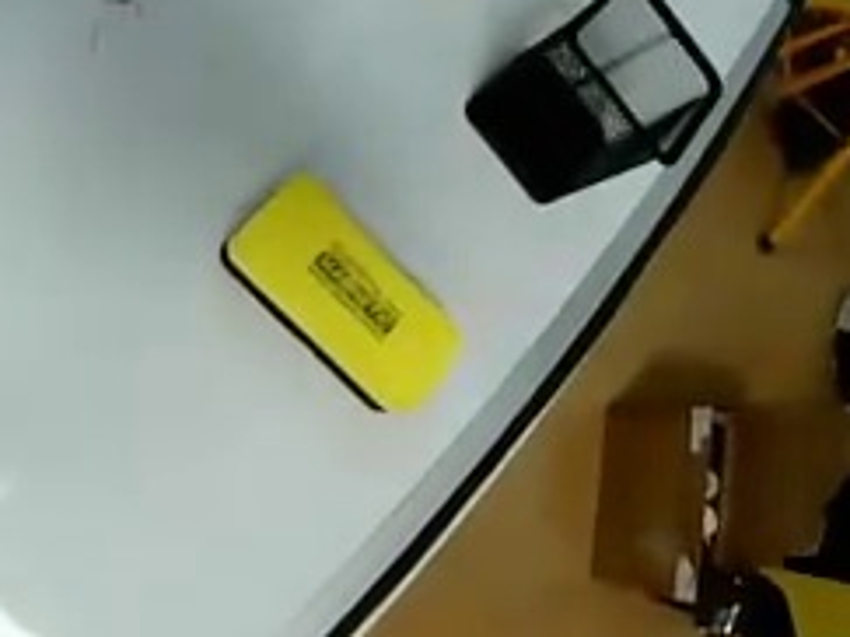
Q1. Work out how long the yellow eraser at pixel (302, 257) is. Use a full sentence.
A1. The real-world length of the yellow eraser at pixel (302, 257) comes to approximately 4.3 inches.

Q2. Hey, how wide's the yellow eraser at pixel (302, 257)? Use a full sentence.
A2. From the image, the width of the yellow eraser at pixel (302, 257) is estimated at 2.1 inches.

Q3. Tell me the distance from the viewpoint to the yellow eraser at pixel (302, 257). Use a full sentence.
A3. The picture puts the yellow eraser at pixel (302, 257) at a depth of 12.3 inches.

